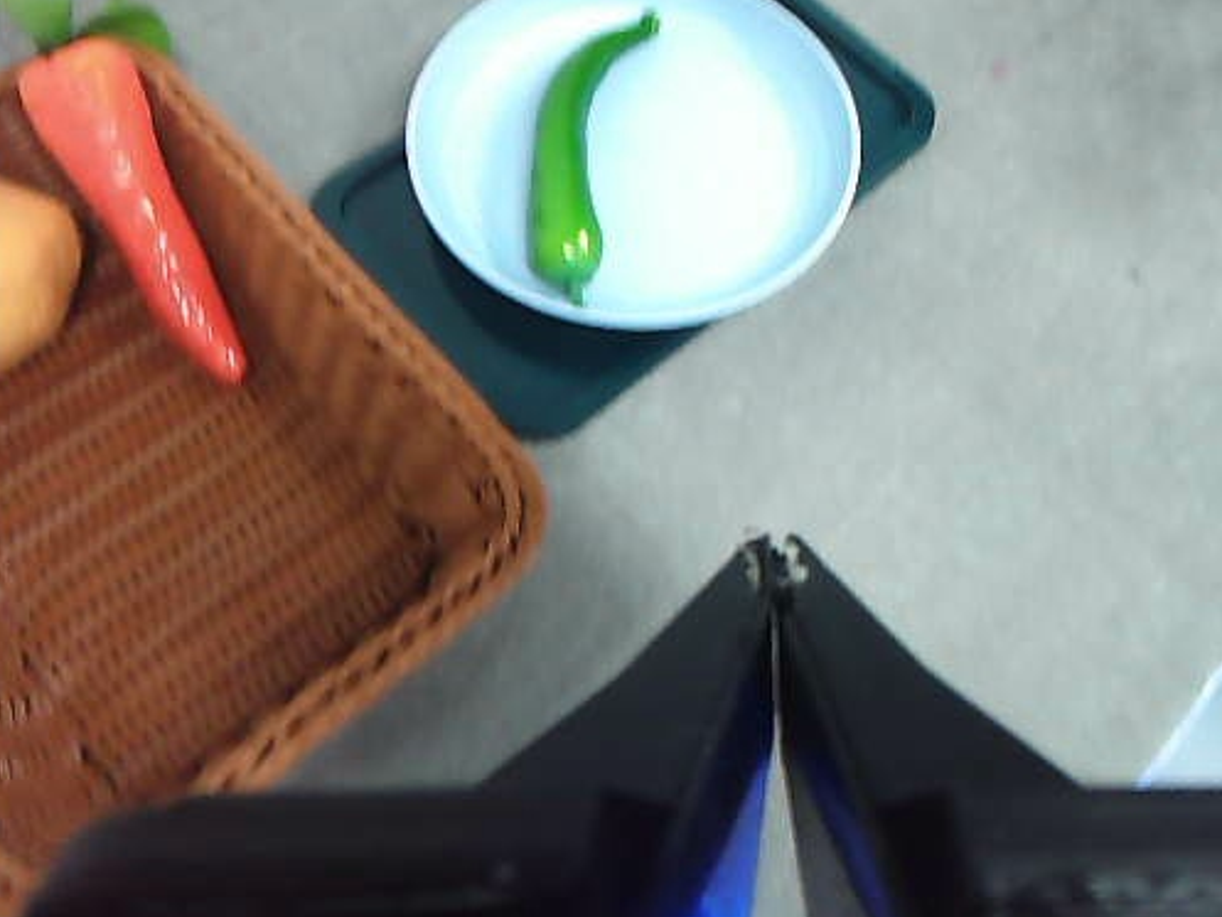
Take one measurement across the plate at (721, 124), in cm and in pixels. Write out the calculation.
Real size ≈ 20.5 cm
Edge pixels: (406, 143), (859, 143)
Apparent size = 859 − 406 = 453 px
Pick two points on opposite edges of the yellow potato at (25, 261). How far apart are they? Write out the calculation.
Real size ≈ 6.3 cm
Edge pixels: (25, 188), (25, 357)
Apparent size = 357 − 188 = 169 px
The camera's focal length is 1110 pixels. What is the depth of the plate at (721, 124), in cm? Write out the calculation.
Depth = focal length × real size / apparent size = 1110 × 20.5 / 453 = 50.2 cm
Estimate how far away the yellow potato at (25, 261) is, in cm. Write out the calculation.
Depth = focal length × real size / apparent size = 1110 × 6.3 / 169 = 41.4 cm
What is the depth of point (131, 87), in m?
0.436
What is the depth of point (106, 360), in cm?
44.1
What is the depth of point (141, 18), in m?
0.482
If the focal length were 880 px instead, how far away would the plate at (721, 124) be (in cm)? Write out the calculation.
Depth = focal length × real size / apparent size = 880 × 20.5 / 453 = 39.8 cm
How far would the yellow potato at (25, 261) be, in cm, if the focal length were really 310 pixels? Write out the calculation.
Depth = focal length × real size / apparent size = 310 × 6.3 / 169 = 11.6 cm
